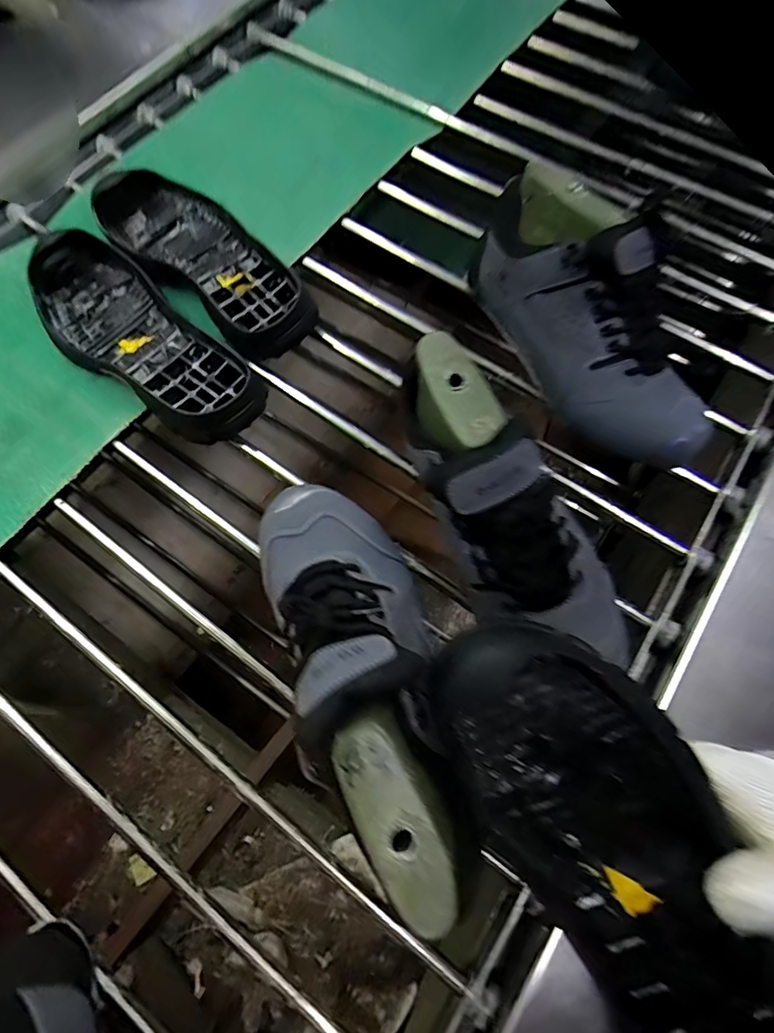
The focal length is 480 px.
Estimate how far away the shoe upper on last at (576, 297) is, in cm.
40.3
